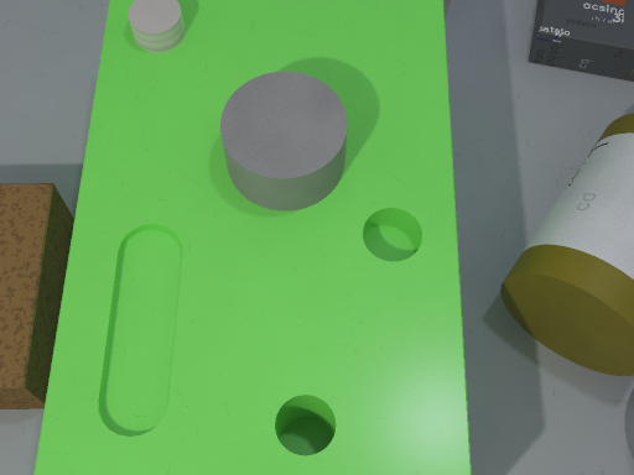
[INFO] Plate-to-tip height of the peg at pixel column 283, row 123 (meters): 0.024
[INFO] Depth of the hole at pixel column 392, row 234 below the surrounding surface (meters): 0.013
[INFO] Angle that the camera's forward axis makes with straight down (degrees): 25
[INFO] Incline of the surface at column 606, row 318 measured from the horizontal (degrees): 90
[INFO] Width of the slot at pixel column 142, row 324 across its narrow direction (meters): 0.024
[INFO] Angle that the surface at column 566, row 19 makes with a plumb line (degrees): 90
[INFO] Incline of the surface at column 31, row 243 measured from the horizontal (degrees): 0
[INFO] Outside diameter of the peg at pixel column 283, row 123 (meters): 0.045
